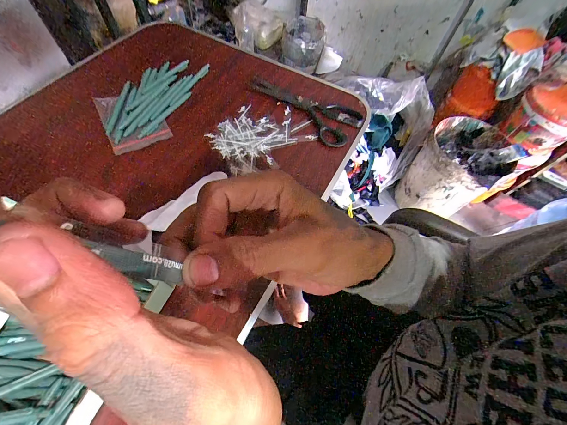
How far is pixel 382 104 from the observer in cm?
96.9

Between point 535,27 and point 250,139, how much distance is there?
987 millimetres

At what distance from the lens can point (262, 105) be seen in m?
0.56

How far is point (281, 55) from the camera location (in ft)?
4.72

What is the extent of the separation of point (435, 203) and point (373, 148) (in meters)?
0.32

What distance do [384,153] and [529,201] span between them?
0.63 m

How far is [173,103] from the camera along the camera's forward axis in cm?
52.0

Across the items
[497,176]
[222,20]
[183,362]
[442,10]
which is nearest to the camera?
[183,362]

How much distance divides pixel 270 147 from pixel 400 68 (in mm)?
946

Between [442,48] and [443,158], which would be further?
[442,48]

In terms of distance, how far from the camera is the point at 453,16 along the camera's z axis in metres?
1.02

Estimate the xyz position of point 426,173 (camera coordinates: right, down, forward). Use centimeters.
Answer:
(52.7, -14.6, 98.1)

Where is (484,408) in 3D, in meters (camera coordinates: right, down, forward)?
(0.171, 0.166, 0.226)

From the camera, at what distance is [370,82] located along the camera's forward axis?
101.9 centimetres

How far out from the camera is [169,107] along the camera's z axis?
1.698 feet

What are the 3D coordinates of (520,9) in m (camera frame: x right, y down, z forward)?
(0.724, -0.622, 0.810)

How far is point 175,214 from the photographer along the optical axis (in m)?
0.41

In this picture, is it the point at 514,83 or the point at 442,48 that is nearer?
the point at 514,83

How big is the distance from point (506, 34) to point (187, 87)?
973 millimetres

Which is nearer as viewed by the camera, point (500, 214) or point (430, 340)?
point (430, 340)

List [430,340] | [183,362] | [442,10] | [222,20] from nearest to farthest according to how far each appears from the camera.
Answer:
[183,362]
[430,340]
[442,10]
[222,20]

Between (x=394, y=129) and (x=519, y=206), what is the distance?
64.8 centimetres

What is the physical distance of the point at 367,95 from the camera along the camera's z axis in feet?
3.45
